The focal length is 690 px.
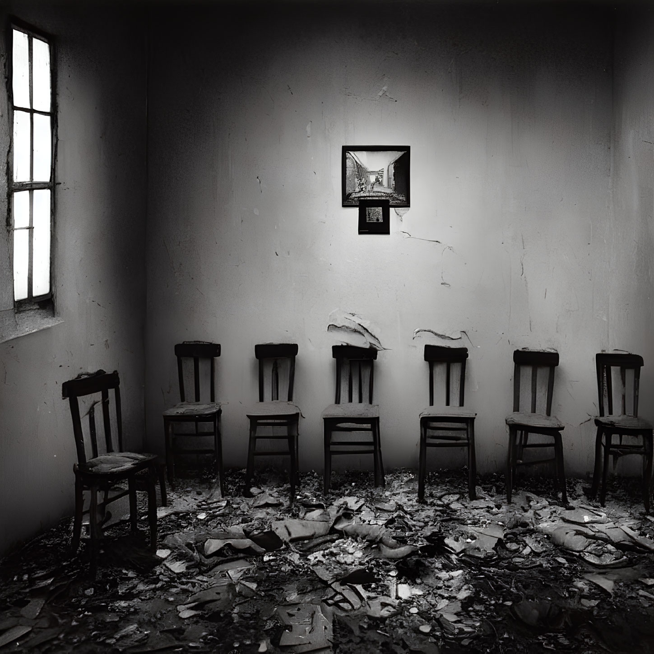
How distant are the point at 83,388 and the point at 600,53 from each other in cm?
392

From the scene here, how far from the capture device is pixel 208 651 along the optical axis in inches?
109

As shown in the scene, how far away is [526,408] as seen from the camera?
4.85 m

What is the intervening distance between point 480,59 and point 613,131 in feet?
3.32

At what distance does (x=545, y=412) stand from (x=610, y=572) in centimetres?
151

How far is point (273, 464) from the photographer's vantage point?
4934 mm

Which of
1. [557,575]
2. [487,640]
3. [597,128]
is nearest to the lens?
[487,640]

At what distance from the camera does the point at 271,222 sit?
4.89m

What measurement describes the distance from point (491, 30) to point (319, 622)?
3865mm

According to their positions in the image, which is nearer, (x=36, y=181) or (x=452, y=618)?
(x=452, y=618)

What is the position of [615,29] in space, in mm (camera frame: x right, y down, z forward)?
(1912, -1975, 4605)

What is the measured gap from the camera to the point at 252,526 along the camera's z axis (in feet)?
13.1

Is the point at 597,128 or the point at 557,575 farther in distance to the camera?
the point at 597,128

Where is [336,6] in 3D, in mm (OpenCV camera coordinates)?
(61, -2171, 4699)

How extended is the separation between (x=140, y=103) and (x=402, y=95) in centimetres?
181

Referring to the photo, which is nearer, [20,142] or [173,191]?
[20,142]

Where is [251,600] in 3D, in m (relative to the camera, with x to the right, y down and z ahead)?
(-0.35, 1.25, 3.18)

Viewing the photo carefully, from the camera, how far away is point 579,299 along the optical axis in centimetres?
478

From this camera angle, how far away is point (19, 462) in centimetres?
351

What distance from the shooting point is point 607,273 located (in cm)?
475

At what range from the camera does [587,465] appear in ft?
15.8

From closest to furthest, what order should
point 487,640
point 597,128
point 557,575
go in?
point 487,640
point 557,575
point 597,128

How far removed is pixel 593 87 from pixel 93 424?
3.83 metres
